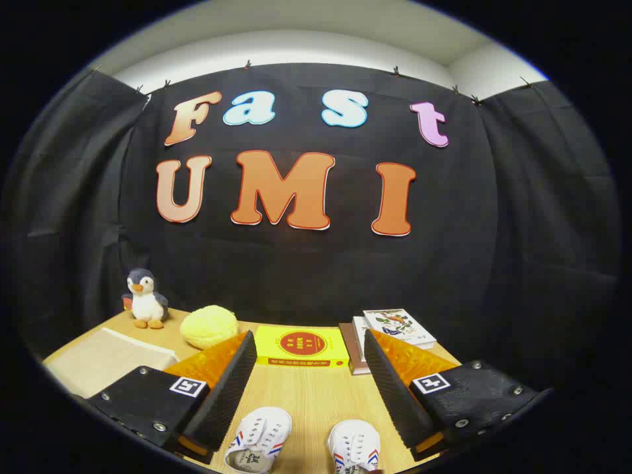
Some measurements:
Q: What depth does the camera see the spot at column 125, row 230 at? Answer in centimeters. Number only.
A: 76.1
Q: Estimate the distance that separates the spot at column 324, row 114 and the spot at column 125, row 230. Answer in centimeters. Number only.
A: 110.8
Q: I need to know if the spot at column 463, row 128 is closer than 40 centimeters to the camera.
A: Nope
